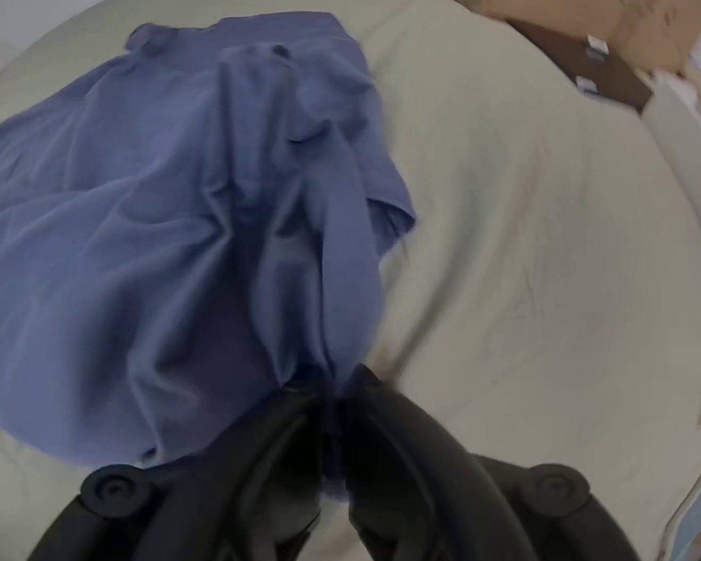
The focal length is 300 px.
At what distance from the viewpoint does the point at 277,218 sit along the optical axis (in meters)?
0.13

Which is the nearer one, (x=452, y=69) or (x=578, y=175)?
(x=578, y=175)

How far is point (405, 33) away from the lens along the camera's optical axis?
0.21 m

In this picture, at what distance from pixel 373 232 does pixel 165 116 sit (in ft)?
0.49

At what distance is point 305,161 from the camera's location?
13.8 cm

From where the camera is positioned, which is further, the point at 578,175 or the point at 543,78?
the point at 543,78

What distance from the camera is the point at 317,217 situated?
132 mm

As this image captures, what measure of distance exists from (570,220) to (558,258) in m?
0.03

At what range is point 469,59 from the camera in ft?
0.65

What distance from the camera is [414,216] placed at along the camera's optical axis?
141 mm

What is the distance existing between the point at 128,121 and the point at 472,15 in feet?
1.24

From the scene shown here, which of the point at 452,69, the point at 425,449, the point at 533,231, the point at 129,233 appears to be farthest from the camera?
the point at 452,69

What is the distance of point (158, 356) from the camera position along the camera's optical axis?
0.346 feet

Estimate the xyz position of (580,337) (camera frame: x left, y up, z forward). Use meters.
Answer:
(-0.120, -0.033, 0.128)

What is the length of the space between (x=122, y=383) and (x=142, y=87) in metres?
0.21

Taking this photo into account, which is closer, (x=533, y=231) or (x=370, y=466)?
(x=370, y=466)

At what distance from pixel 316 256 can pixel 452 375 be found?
0.256 feet

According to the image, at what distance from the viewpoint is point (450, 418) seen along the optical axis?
0.12 meters

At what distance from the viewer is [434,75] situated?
0.19 metres

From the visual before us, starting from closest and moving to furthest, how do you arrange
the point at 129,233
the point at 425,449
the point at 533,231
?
the point at 425,449
the point at 129,233
the point at 533,231

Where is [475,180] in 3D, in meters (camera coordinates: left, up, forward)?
(-0.071, 0.055, 0.154)

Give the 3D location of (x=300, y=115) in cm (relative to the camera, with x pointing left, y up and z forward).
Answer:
(2.6, 8.9, 14.5)

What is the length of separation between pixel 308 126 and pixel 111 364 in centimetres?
15.4
